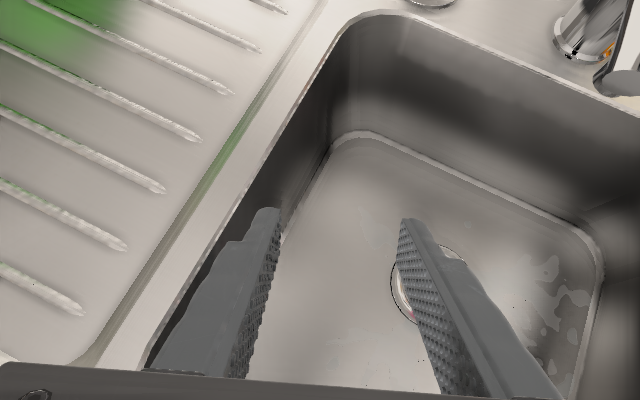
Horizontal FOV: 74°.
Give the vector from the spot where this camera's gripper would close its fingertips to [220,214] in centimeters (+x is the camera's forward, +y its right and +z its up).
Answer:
(7.6, -7.5, 0.8)

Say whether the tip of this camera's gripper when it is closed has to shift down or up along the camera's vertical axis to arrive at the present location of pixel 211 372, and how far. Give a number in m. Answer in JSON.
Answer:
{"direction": "down", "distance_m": 0.020}

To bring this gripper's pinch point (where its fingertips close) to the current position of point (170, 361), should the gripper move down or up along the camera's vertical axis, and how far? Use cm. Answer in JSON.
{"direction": "down", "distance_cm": 1.8}

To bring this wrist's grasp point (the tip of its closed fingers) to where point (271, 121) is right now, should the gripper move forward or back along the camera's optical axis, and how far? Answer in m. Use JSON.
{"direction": "forward", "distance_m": 0.103}

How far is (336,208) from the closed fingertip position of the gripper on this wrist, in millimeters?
268

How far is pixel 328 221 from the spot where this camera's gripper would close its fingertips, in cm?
26.2

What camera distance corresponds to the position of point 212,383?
2.89 inches

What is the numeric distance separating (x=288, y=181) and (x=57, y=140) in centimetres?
18.2

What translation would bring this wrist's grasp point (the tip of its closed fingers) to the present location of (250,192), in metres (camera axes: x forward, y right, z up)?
(0.095, -0.059, 0.023)

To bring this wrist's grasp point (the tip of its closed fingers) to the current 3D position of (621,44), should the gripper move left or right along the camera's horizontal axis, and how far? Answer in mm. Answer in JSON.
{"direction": "right", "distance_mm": 163}

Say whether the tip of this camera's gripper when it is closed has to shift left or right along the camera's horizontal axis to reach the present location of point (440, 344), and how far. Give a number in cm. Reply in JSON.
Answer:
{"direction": "right", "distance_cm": 2.7}

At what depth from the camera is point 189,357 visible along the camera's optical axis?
3.74 inches

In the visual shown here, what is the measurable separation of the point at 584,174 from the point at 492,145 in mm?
89

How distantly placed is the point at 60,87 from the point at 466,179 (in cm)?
41.1

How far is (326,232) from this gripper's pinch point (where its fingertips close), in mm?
258

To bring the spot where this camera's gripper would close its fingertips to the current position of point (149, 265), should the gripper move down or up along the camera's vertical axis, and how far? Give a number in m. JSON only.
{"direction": "down", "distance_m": 0.024}

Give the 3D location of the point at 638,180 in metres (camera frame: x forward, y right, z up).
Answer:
(0.394, 0.294, 0.018)

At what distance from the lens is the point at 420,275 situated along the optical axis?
0.515 feet

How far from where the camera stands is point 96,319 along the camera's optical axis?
0.855ft

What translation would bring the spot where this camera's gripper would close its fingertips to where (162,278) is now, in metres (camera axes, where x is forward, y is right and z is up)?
(0.059, -0.108, -0.031)
